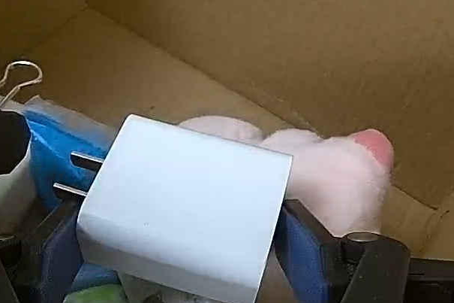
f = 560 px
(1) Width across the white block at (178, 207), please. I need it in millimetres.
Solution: I'd put it at 44 millimetres.
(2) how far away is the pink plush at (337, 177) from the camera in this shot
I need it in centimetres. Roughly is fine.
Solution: The camera is 17 centimetres from the pink plush at (337, 177).
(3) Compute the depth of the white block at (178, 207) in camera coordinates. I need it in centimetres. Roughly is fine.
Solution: 13 centimetres or so.
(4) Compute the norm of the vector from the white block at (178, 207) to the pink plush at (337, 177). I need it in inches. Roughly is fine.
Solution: Estimated: 3 inches.
